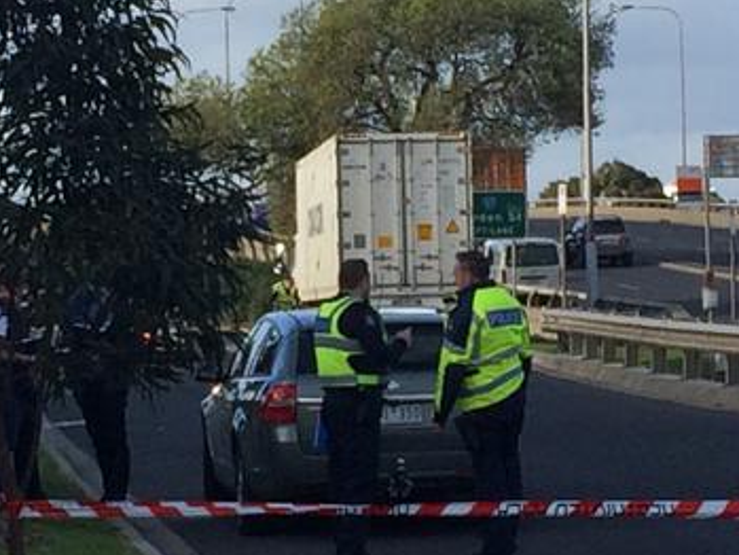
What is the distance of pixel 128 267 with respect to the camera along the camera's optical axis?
743 cm

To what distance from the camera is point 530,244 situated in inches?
2288

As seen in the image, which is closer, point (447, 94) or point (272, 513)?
point (272, 513)

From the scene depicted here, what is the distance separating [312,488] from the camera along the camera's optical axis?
1588 centimetres

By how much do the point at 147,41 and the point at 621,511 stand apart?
5211 mm

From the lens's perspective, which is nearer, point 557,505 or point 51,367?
point 51,367

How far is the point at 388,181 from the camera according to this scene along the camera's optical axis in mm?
39872

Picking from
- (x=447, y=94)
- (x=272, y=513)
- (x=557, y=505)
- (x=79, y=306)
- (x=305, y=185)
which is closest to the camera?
(x=79, y=306)

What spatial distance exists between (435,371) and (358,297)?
1.93 metres

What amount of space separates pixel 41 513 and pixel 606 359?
2517cm

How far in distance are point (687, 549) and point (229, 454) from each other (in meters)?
3.71

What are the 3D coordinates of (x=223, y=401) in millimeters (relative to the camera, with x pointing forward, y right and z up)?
(17159, -1030, -873)

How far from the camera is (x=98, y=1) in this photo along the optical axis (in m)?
7.70

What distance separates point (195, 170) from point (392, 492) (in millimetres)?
8177

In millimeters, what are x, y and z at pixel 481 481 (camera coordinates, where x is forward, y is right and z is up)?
(13697, 632, -1150)

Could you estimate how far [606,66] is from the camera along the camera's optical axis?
78.7m

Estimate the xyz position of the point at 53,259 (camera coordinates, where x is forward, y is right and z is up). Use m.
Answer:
(7.41, -0.96, 0.05)

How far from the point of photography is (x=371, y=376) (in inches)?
551

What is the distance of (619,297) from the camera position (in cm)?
6214

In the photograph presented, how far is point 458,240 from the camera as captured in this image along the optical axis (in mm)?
40267

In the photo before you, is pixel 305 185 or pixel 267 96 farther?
pixel 267 96

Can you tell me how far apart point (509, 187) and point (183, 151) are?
45.7 m

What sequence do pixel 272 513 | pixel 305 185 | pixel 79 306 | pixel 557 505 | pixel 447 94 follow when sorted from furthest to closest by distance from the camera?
pixel 447 94 → pixel 305 185 → pixel 272 513 → pixel 557 505 → pixel 79 306
